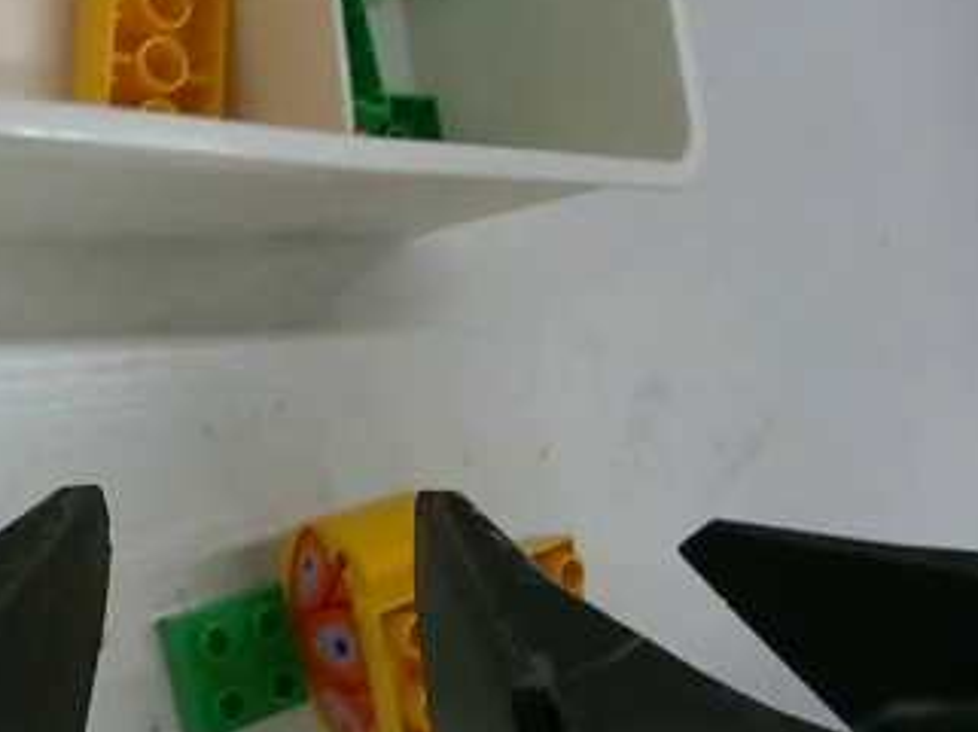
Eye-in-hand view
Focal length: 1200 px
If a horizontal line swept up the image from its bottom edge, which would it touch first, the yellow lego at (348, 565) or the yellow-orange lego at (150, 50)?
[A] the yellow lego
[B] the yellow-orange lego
[A] the yellow lego
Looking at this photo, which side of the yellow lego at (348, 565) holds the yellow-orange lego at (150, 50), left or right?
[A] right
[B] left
[B] left
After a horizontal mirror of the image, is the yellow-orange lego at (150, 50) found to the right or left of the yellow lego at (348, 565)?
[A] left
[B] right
[B] right
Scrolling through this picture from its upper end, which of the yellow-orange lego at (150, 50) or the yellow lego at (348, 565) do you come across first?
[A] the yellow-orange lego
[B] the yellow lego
[A] the yellow-orange lego
